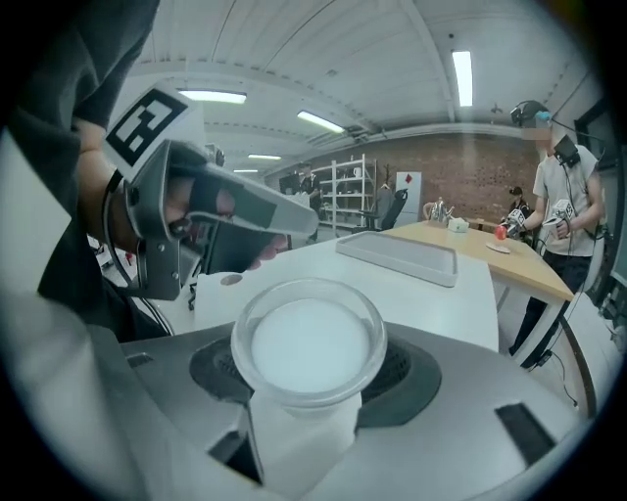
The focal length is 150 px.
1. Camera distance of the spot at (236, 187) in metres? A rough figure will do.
0.1 metres
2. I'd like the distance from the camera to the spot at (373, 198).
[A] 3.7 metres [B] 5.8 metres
[A]
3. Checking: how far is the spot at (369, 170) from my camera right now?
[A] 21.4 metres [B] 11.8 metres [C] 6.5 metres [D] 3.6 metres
[D]
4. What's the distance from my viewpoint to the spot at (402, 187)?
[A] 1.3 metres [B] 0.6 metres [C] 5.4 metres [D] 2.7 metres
[D]
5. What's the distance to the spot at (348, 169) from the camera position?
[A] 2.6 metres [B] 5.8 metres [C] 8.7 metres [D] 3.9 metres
[D]
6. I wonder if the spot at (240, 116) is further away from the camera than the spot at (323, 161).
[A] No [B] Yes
[A]
